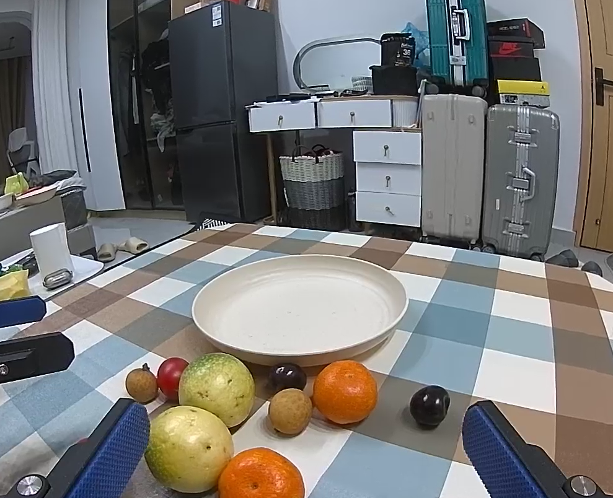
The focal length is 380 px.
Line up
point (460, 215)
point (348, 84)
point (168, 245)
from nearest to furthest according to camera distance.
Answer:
point (168, 245)
point (460, 215)
point (348, 84)

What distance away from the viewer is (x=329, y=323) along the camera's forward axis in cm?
35.8

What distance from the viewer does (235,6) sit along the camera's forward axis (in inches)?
80.28

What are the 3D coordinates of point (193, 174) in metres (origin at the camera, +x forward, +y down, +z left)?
(2.562, -0.533, 0.788)

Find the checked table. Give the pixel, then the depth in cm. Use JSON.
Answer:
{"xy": [506, 318], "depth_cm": 34.8}

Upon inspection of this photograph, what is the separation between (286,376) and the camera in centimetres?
25.7

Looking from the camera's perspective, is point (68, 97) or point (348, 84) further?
point (68, 97)

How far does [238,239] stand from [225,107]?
1867 mm

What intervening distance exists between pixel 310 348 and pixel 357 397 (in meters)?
0.102

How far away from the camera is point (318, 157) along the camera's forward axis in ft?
7.059

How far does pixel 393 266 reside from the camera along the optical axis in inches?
19.41

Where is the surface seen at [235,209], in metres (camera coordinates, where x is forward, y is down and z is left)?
(2.475, -0.268, 0.466)

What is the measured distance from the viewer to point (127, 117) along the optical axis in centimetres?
284.3

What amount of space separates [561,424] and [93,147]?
382.5 centimetres

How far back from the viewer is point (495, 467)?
78mm

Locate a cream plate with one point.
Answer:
(227, 330)

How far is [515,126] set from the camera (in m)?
1.531

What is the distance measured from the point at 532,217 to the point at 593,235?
2.484 feet

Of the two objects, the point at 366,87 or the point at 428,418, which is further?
the point at 366,87
